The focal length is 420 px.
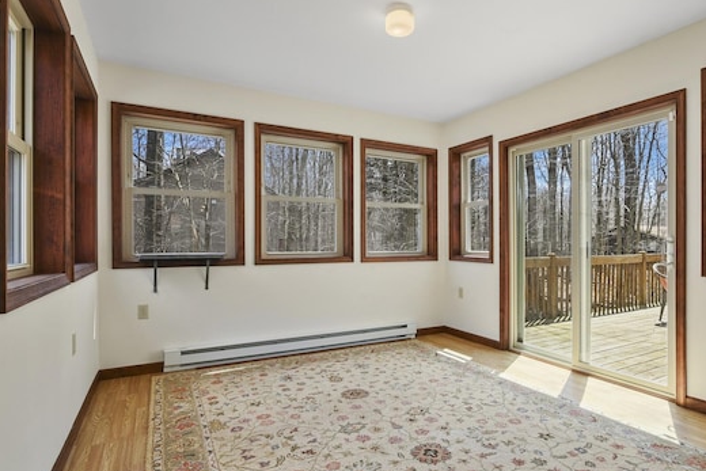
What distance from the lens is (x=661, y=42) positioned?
105 inches

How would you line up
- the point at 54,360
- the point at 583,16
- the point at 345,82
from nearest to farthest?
1. the point at 54,360
2. the point at 583,16
3. the point at 345,82

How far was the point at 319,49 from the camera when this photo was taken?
10.00ft

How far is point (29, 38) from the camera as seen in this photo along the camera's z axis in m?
2.21

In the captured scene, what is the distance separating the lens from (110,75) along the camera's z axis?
11.2 feet

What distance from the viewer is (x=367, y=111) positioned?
14.6 ft

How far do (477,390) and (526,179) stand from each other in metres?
2.06

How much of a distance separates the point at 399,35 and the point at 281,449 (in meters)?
2.49

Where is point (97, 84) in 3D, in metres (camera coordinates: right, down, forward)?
(-1.91, -1.14, 3.32)

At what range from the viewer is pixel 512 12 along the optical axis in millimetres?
2459

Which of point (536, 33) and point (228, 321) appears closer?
point (536, 33)

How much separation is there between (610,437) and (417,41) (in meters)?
2.70

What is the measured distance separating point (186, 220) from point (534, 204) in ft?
10.3

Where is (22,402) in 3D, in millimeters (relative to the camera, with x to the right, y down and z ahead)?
(-1147, 584, 1554)

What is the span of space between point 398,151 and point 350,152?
619 millimetres

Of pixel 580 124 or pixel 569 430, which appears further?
pixel 580 124

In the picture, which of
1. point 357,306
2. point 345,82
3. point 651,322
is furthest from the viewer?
point 357,306

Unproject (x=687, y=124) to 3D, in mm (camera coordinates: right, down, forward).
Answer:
(2165, -720, 2542)

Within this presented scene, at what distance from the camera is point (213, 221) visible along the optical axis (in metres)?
3.82

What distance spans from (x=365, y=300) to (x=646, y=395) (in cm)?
253

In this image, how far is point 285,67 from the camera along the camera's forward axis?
133 inches

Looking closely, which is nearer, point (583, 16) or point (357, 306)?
point (583, 16)

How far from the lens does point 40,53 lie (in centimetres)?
224
